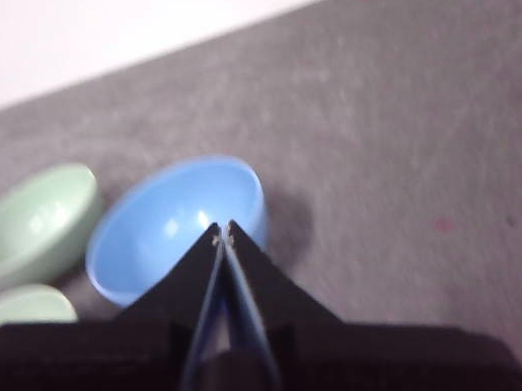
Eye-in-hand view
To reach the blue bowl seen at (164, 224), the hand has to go left.
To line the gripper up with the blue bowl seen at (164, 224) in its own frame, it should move 4.9 centimetres left and 12.7 centimetres down.
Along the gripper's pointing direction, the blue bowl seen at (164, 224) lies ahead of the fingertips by 21.7 centimetres.
